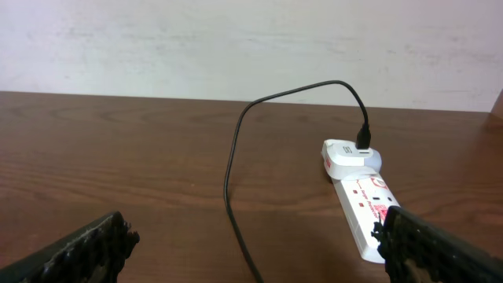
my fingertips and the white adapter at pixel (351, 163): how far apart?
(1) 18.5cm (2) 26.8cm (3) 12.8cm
2

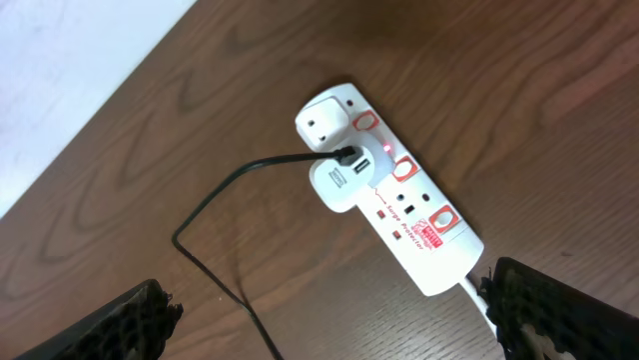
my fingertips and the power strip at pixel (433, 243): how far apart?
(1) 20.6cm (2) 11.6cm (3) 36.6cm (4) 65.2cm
1

